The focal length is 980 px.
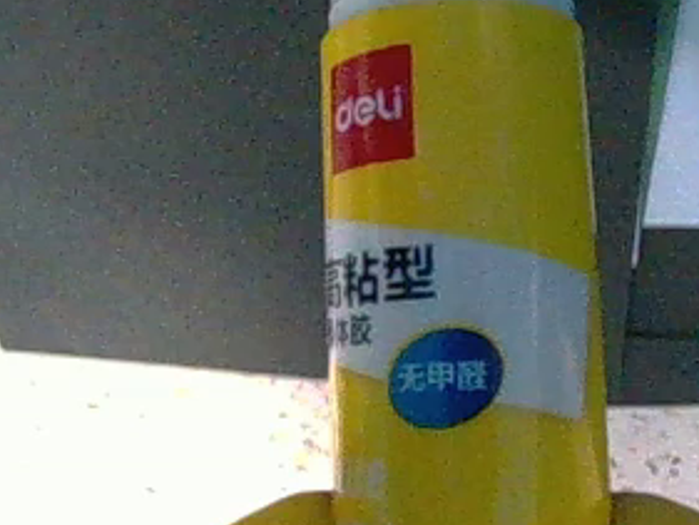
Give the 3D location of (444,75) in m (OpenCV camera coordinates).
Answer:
(0.008, -0.016, 0.083)

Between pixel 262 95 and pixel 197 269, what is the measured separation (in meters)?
0.038

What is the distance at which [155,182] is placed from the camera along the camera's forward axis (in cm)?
14.7

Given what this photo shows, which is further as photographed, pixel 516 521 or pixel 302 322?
pixel 302 322

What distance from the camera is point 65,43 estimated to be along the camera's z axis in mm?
133

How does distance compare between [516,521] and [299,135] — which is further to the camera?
[299,135]

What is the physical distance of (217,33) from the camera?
125 millimetres

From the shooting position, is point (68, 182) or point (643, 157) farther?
point (68, 182)

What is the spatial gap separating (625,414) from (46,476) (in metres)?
0.126

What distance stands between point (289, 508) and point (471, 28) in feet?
0.148

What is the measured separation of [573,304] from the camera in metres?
0.084

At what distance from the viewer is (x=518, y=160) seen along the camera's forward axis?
82 millimetres

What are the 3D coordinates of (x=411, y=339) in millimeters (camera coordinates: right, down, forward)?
(5, 6, 80)

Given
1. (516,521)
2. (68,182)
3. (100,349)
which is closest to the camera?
(516,521)

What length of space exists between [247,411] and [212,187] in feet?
0.179

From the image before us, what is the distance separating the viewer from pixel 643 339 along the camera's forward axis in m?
0.145

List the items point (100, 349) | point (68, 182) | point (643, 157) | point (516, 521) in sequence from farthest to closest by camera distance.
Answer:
point (100, 349) → point (68, 182) → point (643, 157) → point (516, 521)

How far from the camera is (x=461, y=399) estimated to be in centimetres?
7.9

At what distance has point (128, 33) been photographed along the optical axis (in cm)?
12.9

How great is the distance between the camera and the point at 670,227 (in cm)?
12.9

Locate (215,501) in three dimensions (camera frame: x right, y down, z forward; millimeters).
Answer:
(-27, 49, 210)

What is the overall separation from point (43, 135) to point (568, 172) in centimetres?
8.8

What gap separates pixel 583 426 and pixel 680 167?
0.052 m
